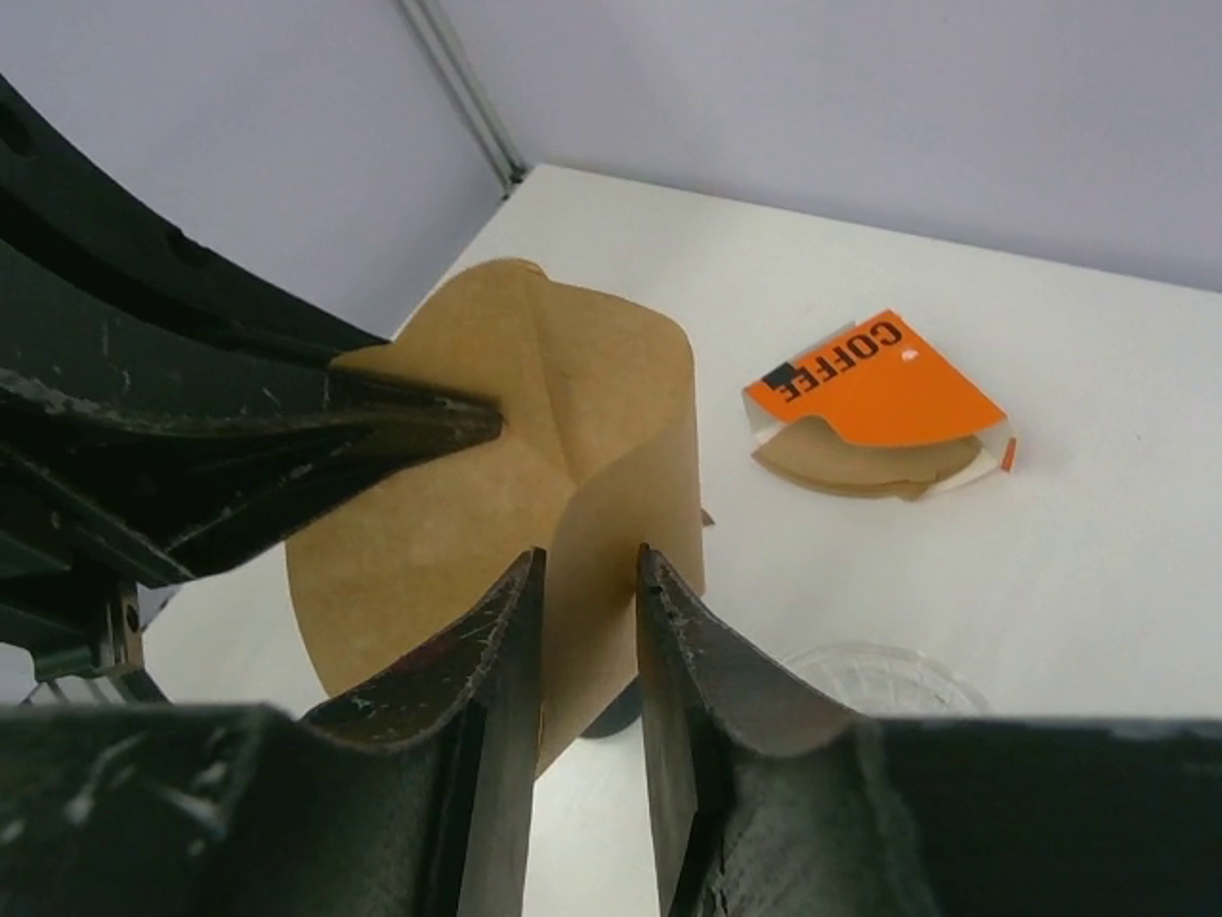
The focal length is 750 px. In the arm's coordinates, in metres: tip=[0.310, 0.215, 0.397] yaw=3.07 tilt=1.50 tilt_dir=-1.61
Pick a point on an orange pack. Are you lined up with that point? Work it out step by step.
Orange pack: at (867, 415)
Going straight down, the gripper lands at: (592, 566)
Offset right in the picture ≈ 0.081 m
Offset up in the picture ≈ 0.252 m
Picture right, in the arm's axes = (cos(yaw), sin(yaw)) = (cos(3.07), sin(3.07)) = (-0.997, 0.072)
Picture up, in the arm's axes = (-sin(yaw), cos(yaw)) = (-0.072, -0.997)
Move = offset right × picture right + offset up × picture up = 0.081 × (-0.997, 0.072) + 0.252 × (-0.072, -0.997) = (-0.099, -0.245) m
Target = tip + move = (0.310, 0.215) + (-0.099, -0.245) = (0.211, -0.030) m
Length of the move = √((-0.099)² + (-0.245)²) = 0.264 m
Lined up (within 0.02 m)? 0.264 ≥ 0.02, so no
